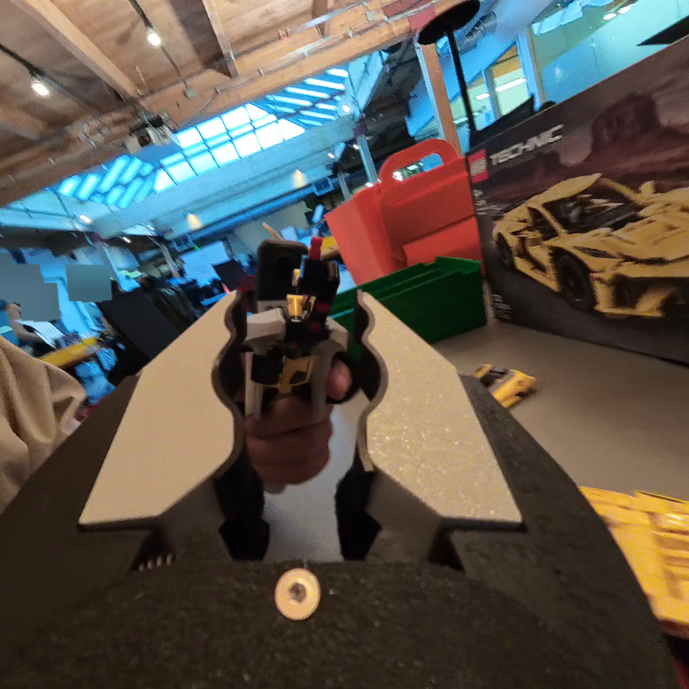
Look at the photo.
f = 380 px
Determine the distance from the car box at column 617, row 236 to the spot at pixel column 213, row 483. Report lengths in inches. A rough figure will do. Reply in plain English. Estimated: 18 inches.
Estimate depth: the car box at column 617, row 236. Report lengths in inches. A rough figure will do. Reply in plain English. Roughly 15 inches.
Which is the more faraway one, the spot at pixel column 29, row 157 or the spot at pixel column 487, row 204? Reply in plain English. The spot at pixel column 29, row 157 is the farther one.
